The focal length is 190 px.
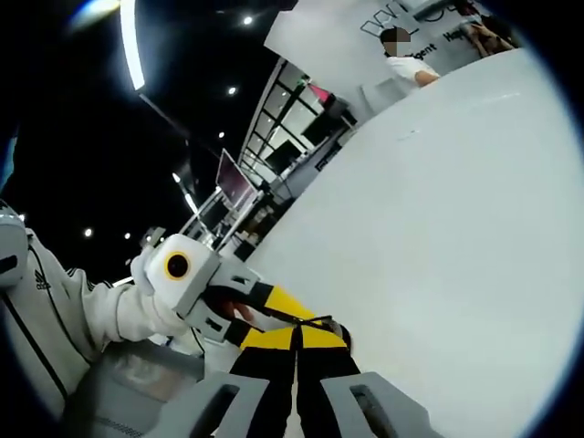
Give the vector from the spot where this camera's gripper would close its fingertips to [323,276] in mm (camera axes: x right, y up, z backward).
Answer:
(30, 10, -94)

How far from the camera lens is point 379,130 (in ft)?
1.821

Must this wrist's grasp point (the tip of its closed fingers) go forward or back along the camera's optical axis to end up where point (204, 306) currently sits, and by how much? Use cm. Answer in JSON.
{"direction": "forward", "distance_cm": 3.9}

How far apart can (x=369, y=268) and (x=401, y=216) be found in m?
0.068

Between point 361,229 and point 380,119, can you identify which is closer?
point 361,229

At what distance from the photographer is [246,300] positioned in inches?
6.51

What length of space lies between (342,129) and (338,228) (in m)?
2.342

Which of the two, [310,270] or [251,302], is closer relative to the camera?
[251,302]

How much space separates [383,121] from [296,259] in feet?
2.112

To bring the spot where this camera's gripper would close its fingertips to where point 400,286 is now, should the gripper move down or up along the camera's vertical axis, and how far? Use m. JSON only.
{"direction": "up", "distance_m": 0.020}

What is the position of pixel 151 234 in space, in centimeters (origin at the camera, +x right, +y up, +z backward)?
(-347.8, -8.3, -377.7)

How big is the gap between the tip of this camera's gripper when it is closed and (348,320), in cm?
4.4

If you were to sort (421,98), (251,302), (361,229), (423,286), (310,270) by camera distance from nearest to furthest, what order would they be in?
(423,286) → (251,302) → (361,229) → (310,270) → (421,98)

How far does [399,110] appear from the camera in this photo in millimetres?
540

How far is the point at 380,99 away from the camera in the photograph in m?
1.368

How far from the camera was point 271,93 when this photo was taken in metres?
3.026

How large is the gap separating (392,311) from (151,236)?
16.525ft

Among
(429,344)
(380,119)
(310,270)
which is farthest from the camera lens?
(380,119)

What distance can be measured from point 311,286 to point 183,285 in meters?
0.142

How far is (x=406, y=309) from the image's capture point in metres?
0.107

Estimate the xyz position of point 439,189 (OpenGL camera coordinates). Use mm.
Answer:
(149, 44, -154)

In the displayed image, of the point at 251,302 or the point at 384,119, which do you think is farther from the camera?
the point at 384,119

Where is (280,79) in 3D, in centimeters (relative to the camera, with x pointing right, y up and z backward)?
(-24.5, 270.2, -264.3)

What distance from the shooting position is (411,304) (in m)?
0.107

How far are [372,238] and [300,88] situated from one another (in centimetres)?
347.8

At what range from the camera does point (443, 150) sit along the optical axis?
185 mm

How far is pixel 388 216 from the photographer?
200 millimetres
